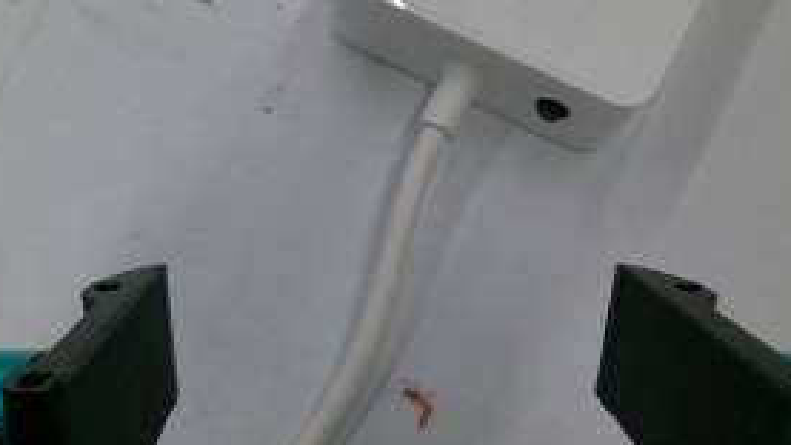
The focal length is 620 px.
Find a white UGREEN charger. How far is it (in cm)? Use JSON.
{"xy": [566, 24], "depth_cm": 14.7}
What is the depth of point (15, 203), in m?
0.179
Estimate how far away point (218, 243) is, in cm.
17.5
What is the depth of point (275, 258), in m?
0.173
